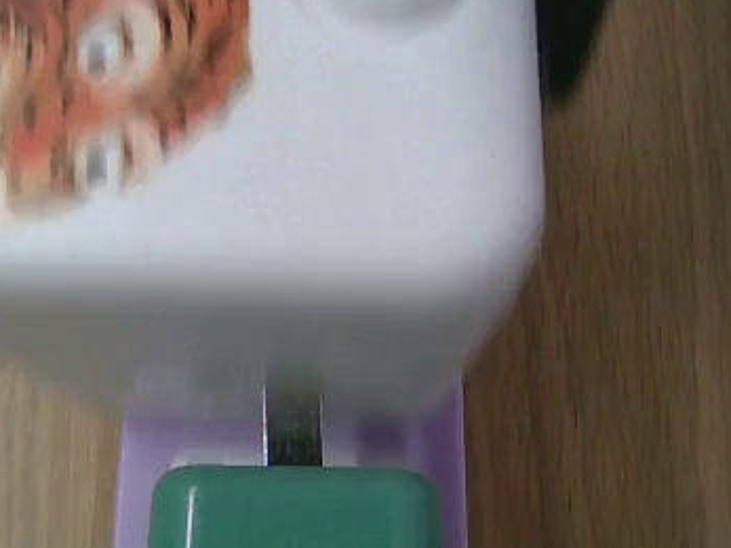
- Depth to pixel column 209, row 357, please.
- 7.5 centimeters, roughly.
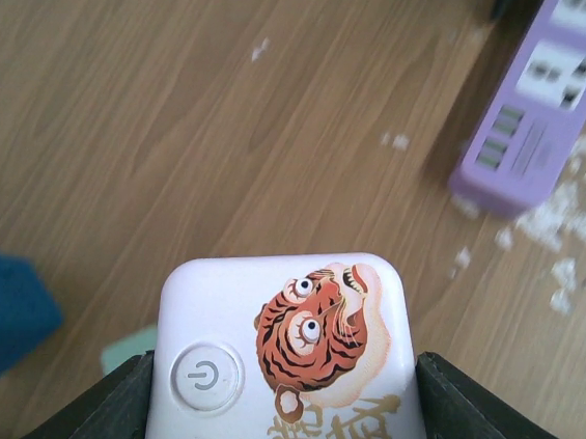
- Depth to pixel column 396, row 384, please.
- 8.1 centimeters, roughly.
